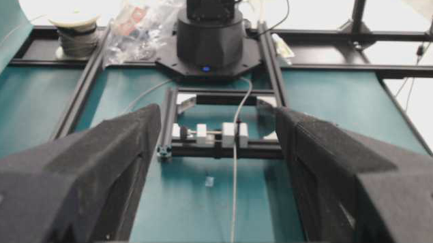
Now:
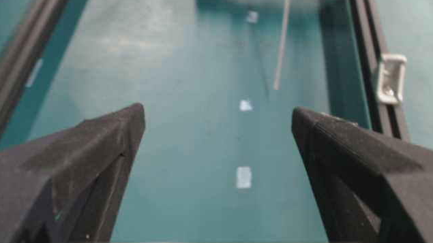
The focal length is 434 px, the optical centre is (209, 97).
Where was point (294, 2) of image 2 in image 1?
[243, 165]
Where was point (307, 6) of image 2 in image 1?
[254, 169]
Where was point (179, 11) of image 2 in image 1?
[148, 180]
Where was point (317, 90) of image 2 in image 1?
[266, 242]
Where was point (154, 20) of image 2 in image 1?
hidden
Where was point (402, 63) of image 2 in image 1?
hidden
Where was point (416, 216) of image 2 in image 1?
on the gripper
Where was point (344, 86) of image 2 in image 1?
[288, 236]
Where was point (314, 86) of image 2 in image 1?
[264, 238]
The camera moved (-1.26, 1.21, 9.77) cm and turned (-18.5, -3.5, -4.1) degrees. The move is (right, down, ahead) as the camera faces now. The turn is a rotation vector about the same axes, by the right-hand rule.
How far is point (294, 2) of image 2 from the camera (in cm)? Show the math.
Same point in image 1: (243, 165)
Lens distortion: small
With the camera's turn undone = (243, 165) rotated by (18.5, 3.5, 4.1) degrees = (270, 27)
Shift in y = 27 - 2 = 25 px
Pixels from centre = 27 - 97 = -70 px
Depth = (focal length * move down - pixels from centre * move ahead) / shift = (434 * 1.21 - (-70) * 9.77) / 25 = (525.14 - (-683.9)) / 25 = 1209.04 / 25 = 48.4 cm
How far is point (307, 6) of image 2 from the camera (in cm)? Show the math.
Same point in image 1: (254, 169)
Lens distortion: small
With the camera's turn undone = (254, 169) rotated by (18.5, 3.5, 4.1) degrees = (281, 32)
Shift in x = 281 - 307 = -26 px
Pixels from centre = 281 - 209 = 72 px
Depth = (focal length * move right - pixels from centre * move ahead) / shift = (434 * (-1.26) - 72 * 9.77) / (-26) = (-546.84 - 703.44) / (-26) = -1250.28 / (-26) = 48.1 cm
